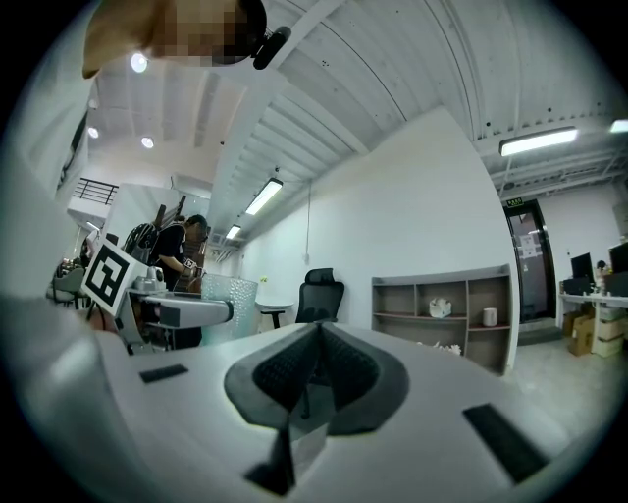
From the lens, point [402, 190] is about 1.12 m away.
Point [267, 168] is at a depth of 2.03 m.
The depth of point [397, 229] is 1.11 m.
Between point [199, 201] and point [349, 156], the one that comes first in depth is point [349, 156].
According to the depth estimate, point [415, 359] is 0.05 m from the camera.
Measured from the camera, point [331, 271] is 1.44 m away.
